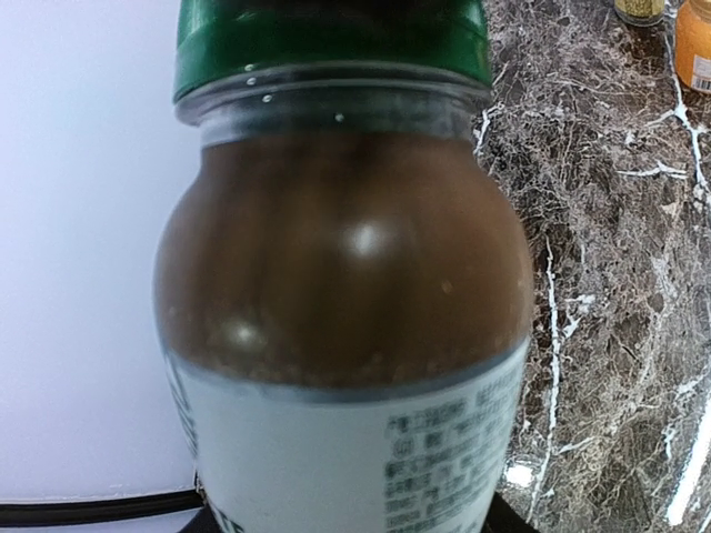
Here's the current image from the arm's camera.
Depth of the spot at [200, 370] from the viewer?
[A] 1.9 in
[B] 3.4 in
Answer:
A
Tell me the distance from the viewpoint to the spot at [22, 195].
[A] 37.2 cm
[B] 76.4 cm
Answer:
A
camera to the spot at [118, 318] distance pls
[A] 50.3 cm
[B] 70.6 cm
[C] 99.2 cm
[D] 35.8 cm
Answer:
A
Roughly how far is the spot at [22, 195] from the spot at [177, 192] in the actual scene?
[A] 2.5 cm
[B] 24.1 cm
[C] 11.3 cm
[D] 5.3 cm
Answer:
B
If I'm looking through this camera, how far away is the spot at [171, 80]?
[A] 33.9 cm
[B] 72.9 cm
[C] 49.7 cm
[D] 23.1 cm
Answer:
C
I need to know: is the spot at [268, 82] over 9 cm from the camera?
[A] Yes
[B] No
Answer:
B
